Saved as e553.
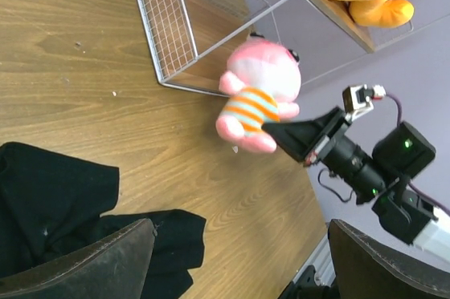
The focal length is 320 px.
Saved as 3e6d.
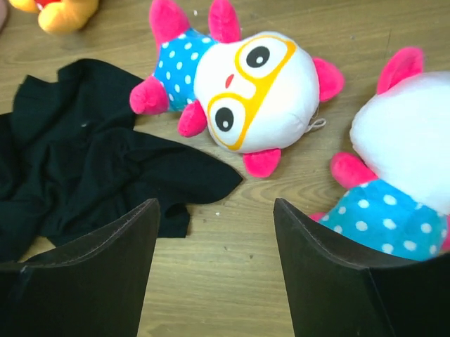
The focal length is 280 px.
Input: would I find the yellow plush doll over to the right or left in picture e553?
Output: right
